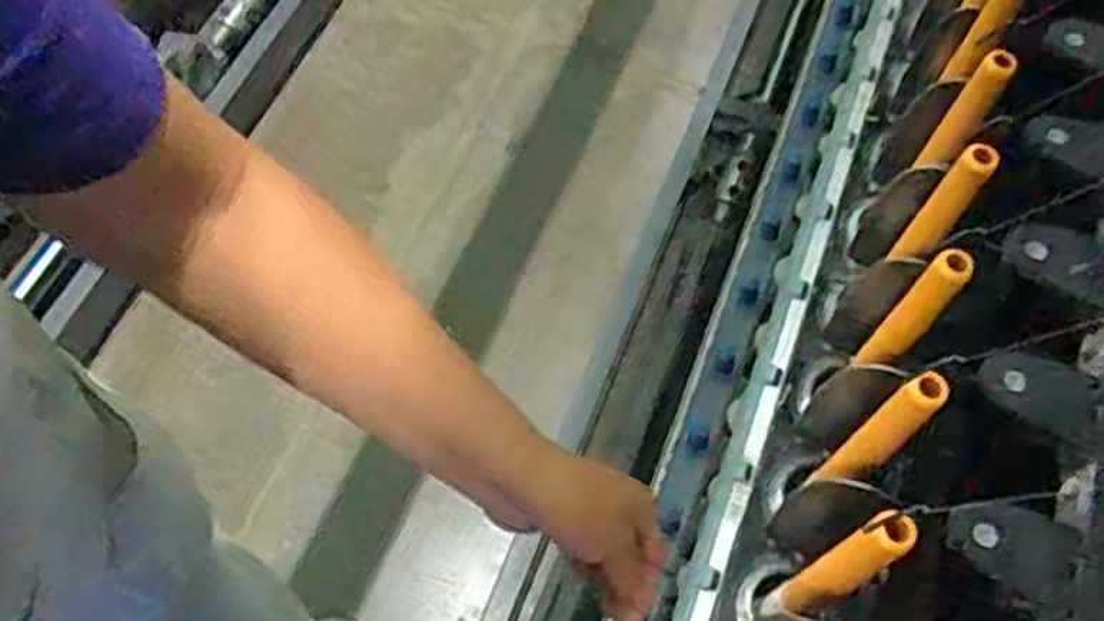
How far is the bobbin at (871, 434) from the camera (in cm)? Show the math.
Edge pixels: (825, 479), (934, 371)
True span ~ 7.5 cm
Apparent span = sqrt((934 - 825)**2 + (479 - 371)**2) = 153 px
Focal length ~ 960 px
Distance from the camera = focal length * true span / apparent span = 960 * 7.5 / 153 = 47.1 cm
